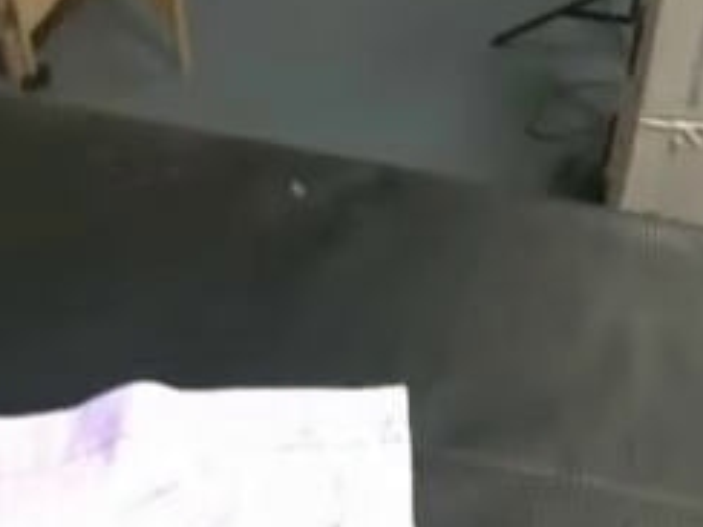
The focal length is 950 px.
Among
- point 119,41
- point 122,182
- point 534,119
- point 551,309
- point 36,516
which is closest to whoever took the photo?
point 36,516

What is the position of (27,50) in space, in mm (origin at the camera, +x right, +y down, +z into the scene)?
(-677, -440, 2050)

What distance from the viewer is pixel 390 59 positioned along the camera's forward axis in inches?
87.02

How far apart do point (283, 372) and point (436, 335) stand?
0.051 metres

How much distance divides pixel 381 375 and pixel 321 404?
2.5 cm

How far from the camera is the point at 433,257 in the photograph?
0.335m

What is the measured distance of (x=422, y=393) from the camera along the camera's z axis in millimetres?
285

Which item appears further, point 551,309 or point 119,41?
point 119,41

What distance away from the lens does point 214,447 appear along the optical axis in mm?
260

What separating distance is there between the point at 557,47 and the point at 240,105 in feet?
2.461

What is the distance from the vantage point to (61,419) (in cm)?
26.9

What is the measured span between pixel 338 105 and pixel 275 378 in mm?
1799

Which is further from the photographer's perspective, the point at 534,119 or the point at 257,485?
the point at 534,119

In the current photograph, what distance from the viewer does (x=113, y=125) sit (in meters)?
0.405

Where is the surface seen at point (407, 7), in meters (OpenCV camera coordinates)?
(0.140, -0.623, 2.412)

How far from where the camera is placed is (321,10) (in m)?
2.400

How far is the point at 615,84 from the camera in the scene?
2.099 meters

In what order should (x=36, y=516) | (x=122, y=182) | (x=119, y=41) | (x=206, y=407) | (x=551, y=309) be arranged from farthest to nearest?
(x=119, y=41) > (x=122, y=182) > (x=551, y=309) > (x=206, y=407) > (x=36, y=516)

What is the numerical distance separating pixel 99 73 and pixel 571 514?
6.747 feet

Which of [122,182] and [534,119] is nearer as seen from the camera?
[122,182]

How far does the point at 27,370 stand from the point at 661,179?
93.5cm

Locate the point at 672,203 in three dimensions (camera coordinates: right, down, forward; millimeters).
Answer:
(373, -68, 1107)

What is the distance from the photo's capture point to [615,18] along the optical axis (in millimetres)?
2282
